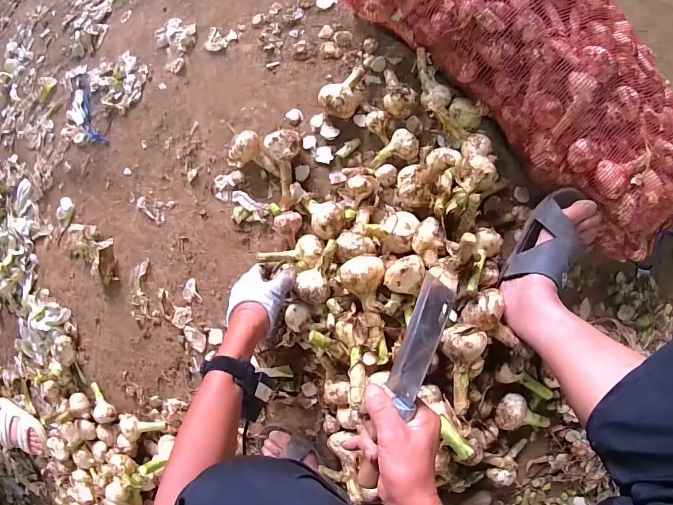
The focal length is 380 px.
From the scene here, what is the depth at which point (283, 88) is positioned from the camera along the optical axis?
67.2 centimetres

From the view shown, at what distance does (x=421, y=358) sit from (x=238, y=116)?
1.845 feet

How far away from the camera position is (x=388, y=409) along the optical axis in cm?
34.0

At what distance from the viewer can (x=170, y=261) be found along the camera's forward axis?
2.235 ft

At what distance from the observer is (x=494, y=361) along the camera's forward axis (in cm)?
55.3

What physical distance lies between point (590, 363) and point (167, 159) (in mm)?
777

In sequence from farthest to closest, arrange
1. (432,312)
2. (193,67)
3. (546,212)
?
1. (193,67)
2. (546,212)
3. (432,312)

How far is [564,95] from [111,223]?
0.867 m

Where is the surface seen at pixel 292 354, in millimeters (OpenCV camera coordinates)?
(-76, 173, 630)

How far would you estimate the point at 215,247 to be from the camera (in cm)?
67.2

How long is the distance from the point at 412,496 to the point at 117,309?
679mm

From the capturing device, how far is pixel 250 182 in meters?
0.666

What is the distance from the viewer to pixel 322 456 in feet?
2.025

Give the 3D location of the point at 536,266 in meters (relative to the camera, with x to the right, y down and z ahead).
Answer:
(0.295, 0.020, 0.505)

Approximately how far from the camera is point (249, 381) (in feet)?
1.444

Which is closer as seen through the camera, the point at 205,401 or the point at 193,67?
the point at 205,401

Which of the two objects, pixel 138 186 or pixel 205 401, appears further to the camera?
pixel 138 186

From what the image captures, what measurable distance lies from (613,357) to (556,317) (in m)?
0.133

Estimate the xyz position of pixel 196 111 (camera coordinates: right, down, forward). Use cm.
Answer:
(-28.3, -28.4, 69.1)

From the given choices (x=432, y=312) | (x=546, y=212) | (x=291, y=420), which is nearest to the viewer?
(x=432, y=312)

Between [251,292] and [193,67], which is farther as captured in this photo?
[193,67]

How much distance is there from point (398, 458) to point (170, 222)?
0.589 m

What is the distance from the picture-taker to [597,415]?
0.930 ft
